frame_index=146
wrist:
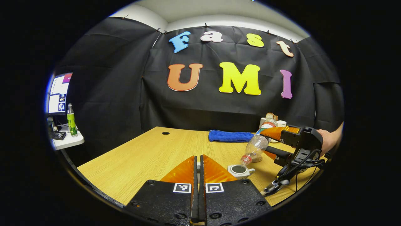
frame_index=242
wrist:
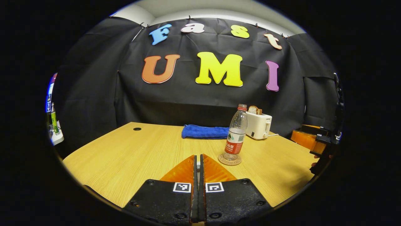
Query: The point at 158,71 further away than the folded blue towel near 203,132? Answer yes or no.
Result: yes
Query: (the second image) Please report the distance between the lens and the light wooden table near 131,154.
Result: Looks like 10.7 in.
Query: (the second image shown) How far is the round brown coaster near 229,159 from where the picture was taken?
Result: It's 11.8 in away.
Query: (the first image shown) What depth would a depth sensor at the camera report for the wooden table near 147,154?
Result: Somewhere near 13.0 in.
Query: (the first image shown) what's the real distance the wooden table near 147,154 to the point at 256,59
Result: I'd say 41.6 in.
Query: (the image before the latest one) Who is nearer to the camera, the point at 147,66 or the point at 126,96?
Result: The point at 126,96 is closer.
